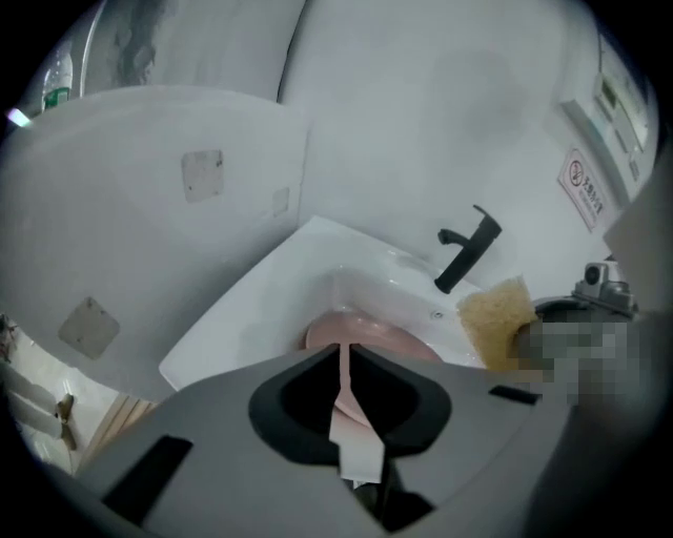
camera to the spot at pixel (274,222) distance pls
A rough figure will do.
0.33 m
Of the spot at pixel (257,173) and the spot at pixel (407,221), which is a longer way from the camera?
the spot at pixel (407,221)
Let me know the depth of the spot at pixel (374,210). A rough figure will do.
0.36 m
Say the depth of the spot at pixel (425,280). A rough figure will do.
0.33 m
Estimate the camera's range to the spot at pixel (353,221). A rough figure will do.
0.38 m
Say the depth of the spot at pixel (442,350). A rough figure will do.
0.33 m
